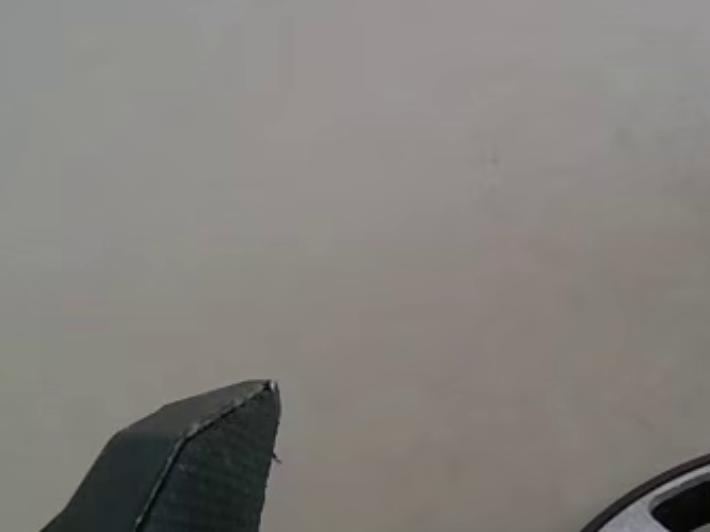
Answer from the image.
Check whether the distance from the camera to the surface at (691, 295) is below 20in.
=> Yes
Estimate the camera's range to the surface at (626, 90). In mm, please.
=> 215mm
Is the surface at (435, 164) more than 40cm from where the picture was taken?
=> No
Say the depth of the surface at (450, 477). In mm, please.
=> 141mm
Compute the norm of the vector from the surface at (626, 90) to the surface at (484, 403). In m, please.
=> 0.106m
